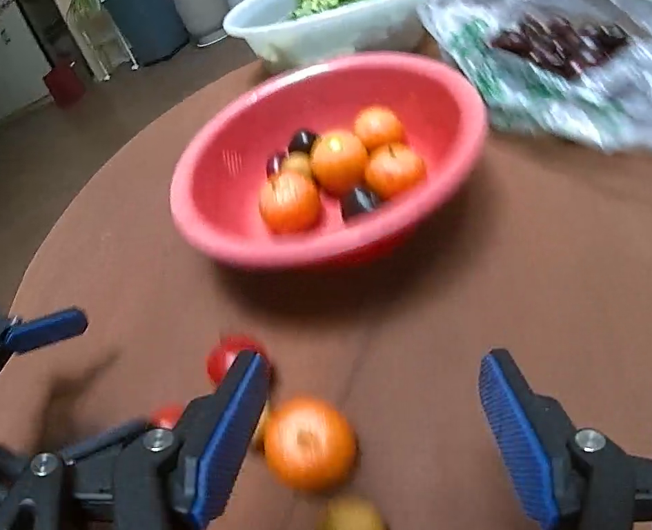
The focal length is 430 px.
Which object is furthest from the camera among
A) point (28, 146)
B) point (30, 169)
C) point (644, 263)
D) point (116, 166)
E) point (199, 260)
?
point (28, 146)

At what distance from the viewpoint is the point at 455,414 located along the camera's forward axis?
6.83 inches

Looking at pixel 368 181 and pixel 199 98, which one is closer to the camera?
pixel 368 181

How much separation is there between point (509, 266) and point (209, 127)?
8.78 inches

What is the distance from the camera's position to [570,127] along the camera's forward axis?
0.687 ft

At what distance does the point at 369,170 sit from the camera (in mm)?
251

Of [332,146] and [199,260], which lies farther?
[199,260]

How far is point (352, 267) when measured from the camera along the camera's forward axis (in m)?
0.24

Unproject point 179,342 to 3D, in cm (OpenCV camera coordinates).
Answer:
(-9.1, 4.8, 24.9)

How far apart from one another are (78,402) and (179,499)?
231mm

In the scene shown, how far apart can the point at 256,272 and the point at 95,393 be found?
13.9 cm

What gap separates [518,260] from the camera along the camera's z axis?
0.692 feet

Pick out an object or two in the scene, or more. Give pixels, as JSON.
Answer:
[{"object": "red bowl", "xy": [211, 212]}]

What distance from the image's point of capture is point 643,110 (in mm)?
184

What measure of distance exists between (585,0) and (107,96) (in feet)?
8.83

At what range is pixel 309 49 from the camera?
1.132 feet

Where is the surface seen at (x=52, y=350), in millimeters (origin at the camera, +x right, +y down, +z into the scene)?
(-221, 69, 283)

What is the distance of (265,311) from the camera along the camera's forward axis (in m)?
0.24
